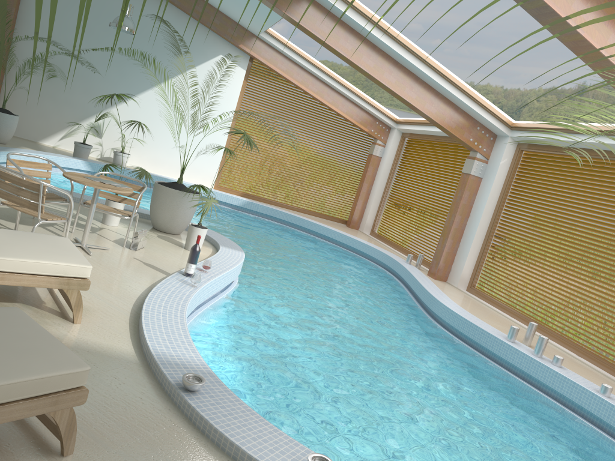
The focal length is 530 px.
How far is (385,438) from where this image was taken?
4.02 metres

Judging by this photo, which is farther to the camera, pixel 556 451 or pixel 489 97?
pixel 489 97

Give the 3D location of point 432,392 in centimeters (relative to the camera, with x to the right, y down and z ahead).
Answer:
(123, 160, 526)

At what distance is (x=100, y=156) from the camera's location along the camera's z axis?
13470 mm

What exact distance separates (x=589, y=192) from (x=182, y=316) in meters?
7.10

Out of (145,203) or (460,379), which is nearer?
(460,379)

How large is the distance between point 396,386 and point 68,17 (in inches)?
469

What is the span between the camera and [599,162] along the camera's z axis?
846 centimetres

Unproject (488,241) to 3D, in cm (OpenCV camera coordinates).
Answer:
(347, 20, 1022)

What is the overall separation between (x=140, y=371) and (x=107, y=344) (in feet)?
1.31

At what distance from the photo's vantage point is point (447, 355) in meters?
6.66

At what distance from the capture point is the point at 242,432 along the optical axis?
2869 millimetres

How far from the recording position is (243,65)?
13.9 meters

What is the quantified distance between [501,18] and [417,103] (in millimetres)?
11225

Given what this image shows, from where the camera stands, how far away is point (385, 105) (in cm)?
2027

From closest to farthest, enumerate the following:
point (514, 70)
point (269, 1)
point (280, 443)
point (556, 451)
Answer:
point (280, 443)
point (556, 451)
point (269, 1)
point (514, 70)

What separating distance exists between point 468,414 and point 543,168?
20.2 ft

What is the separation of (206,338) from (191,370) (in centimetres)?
149

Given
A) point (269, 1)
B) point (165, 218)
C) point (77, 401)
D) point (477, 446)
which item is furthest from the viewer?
point (269, 1)

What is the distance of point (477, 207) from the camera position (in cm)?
1042

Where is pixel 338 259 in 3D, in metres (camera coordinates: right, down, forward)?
(0.65, 0.61, 11.14)

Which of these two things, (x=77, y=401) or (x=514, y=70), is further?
(x=514, y=70)

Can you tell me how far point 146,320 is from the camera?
3974mm
